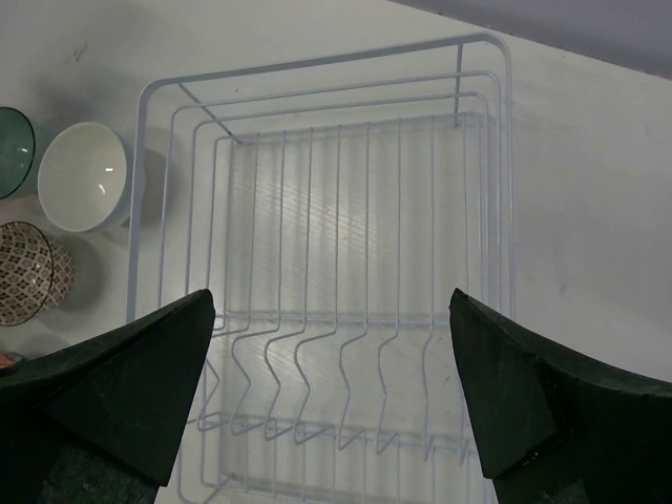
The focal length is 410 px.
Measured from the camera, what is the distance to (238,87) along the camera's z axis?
1.538 feet

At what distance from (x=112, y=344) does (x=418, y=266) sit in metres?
0.33

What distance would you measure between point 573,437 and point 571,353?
2.8 centimetres

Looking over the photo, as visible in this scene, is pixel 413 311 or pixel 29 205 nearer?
pixel 413 311

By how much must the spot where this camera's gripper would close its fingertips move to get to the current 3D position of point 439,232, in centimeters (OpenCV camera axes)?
(9.6, -3.5, 24.7)

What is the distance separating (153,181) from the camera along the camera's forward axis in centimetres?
48.8

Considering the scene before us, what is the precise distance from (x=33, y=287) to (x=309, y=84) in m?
0.41

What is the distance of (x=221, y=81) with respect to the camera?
47.6 cm

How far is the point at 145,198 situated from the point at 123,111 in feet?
0.39

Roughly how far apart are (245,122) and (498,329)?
422 millimetres

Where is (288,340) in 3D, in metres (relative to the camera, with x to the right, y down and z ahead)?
(-0.058, 0.094, 0.426)

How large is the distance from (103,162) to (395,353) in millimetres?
392

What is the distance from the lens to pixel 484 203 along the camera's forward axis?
0.39m

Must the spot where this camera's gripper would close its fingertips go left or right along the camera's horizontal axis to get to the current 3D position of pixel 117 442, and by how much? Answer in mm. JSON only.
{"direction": "left", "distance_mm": 45}

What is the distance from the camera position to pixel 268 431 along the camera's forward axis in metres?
0.42

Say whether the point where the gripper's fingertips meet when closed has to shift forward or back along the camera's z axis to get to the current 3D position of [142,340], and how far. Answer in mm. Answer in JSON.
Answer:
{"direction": "back", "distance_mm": 49}

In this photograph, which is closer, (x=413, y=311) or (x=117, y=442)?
(x=117, y=442)

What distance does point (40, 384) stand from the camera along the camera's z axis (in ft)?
0.23

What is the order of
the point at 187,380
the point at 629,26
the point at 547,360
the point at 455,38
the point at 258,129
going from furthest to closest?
the point at 258,129, the point at 629,26, the point at 455,38, the point at 187,380, the point at 547,360

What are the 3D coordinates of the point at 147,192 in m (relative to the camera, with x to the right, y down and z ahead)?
(-0.234, -0.068, 0.489)

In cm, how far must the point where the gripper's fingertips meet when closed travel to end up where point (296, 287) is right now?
28.4

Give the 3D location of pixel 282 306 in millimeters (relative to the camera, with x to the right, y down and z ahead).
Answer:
(-64, 59, 431)

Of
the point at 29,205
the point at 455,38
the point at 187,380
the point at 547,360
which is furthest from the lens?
the point at 29,205

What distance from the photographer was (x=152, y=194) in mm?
486

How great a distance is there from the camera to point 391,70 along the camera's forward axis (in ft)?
1.39

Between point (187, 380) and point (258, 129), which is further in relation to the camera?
point (258, 129)

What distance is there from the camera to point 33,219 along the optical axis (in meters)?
0.53
